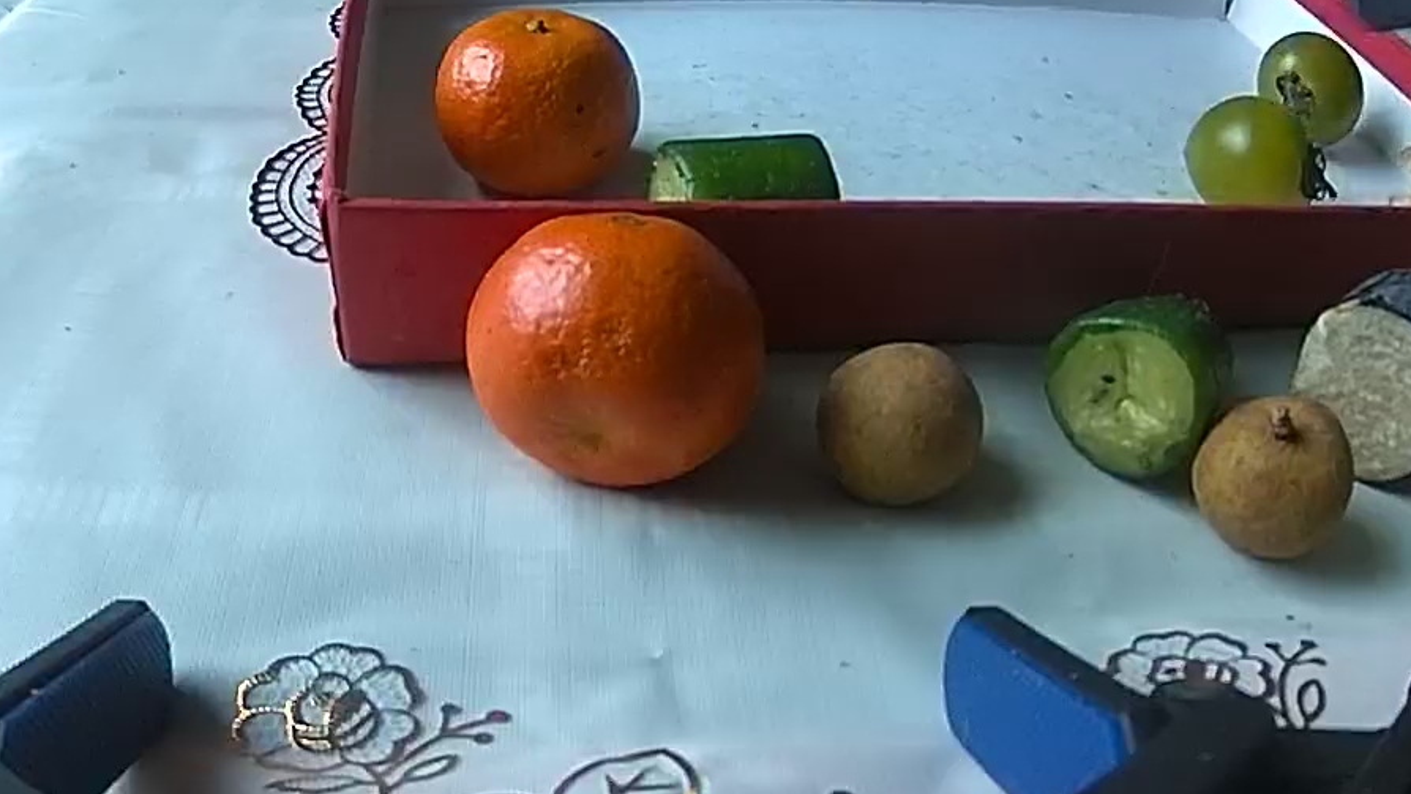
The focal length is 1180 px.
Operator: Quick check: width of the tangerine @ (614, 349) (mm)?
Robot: Just about 44 mm.
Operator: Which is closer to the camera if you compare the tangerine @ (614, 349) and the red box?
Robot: Pretty sure it's the tangerine.
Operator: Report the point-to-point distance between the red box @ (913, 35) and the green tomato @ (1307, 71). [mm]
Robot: Somewhere around 124 mm.
